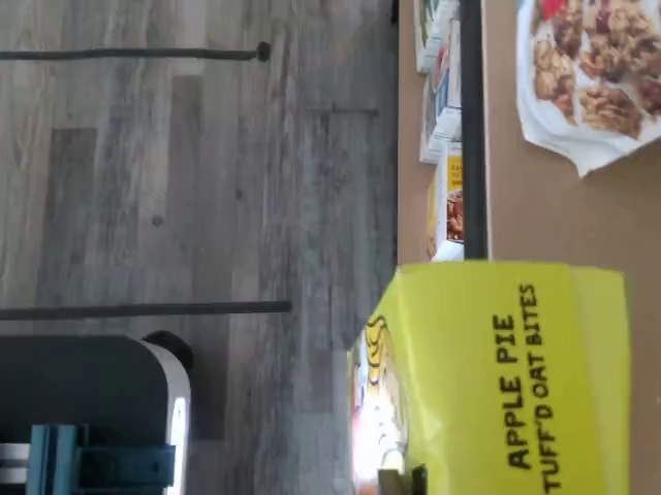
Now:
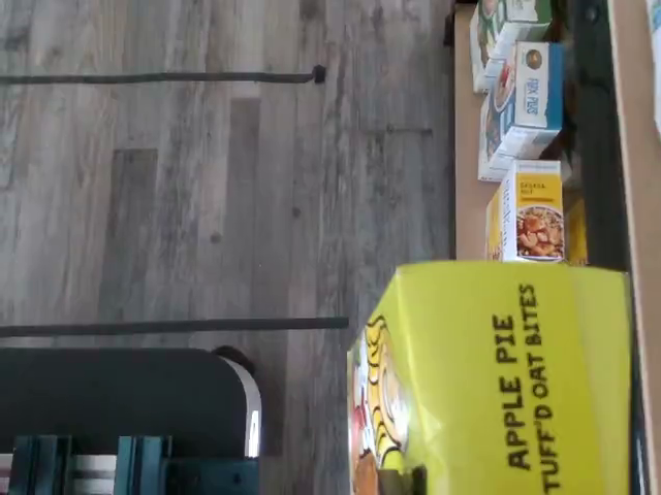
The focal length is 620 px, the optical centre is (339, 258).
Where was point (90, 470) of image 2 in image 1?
[6, 459]
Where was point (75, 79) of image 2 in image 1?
[13, 56]
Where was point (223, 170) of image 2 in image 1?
[165, 151]
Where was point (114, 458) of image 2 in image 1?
[27, 447]
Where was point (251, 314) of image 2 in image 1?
[193, 297]
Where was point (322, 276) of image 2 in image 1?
[265, 259]
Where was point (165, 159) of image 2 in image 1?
[105, 138]
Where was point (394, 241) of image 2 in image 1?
[338, 224]
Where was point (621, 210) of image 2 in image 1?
[483, 202]
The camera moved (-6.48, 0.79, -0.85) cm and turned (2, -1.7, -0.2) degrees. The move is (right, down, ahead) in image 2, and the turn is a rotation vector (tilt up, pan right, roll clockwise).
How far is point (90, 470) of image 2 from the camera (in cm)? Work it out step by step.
Same point in image 1: (6, 459)
Lens distortion: small
Corrected for the turn = (6, 459) rotated by (-2, 1.7, 0.2) degrees = (25, 479)
Parallax in x = 25 - 90 = -65 px
Pixels from centre = 25 - 339 = -314 px
Depth = (focal length * move right - pixels from centre * move ahead) / parallax = (620 * (-6.48) - (-314) * (-0.85)) / (-65) = (-4017.6 - 266.9) / (-65) = -4284.5 / (-65) = 65.9 cm
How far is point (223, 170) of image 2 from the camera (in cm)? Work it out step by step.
Same point in image 1: (165, 151)
Lens distortion: small
Corrected for the turn = (165, 151) rotated by (-2, 1.7, 0.2) degrees = (186, 173)
Parallax in x = 186 - 223 = -37 px
Pixels from centre = 186 - 339 = -153 px
Depth = (focal length * move right - pixels from centre * move ahead) / parallax = (620 * (-6.48) - (-153) * (-0.85)) / (-37) = (-4017.6 - 130.05) / (-37) = -4147.65 / (-37) = 112.1 cm
